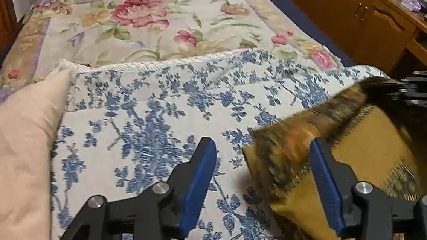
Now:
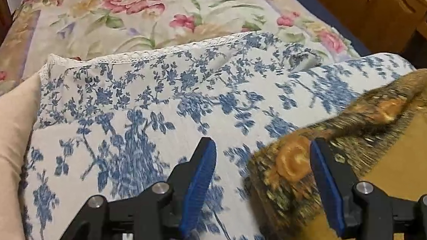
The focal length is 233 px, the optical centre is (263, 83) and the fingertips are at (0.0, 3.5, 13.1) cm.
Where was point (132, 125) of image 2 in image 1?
[152, 111]
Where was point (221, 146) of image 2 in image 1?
[220, 129]
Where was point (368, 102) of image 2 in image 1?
[335, 99]
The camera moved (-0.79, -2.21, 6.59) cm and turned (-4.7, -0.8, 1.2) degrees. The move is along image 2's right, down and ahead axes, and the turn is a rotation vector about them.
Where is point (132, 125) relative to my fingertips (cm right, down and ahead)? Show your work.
In image 1: (152, 111)
Lens distortion: too large to triangulate
Depth ≈ 17.5 cm
Right of the camera ≈ -11.3 cm
Down from the camera ≈ 3.6 cm
Offset = (right, down, depth) − fingertips = (-11.3, 3.6, 17.5) − (0.0, 3.5, 13.1) = (-11.3, 0.1, 4.4) cm
Between the fingers? no
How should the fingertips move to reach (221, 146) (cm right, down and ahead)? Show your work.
In image 1: (220, 129)
Lens distortion: small
With the camera's turn undone = (220, 129) rotated by (4.7, 0.8, -1.2) degrees = (225, 110)
Parallax in y = 110 − 146 = -36 px
Pixels from centre = 110 − 83 = 27 px
Depth = (focal length × move down − pixels from centre × move ahead) ÷ parallax = (233 × (-2.21) − 27 × 6.59) ÷ (-36) = (-514.93 − 177.93) ÷ (-36) = -692.86 ÷ (-36) = 19.2 cm
Right of the camera ≈ -3.6 cm
Down from the camera ≈ 5.4 cm
Offset = (right, down, depth) − fingertips = (-3.6, 5.4, 19.2) − (0.0, 3.5, 13.1) = (-3.6, 1.9, 6.1) cm
Between the fingers? no
